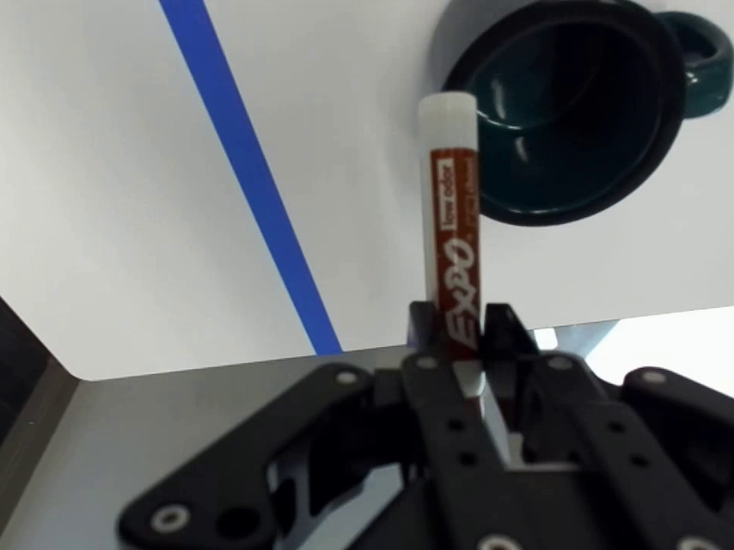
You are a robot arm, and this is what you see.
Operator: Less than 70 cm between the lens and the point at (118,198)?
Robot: yep
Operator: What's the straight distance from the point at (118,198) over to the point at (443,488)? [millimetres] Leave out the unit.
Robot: 359
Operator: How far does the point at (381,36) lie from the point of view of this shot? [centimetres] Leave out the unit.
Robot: 30.2
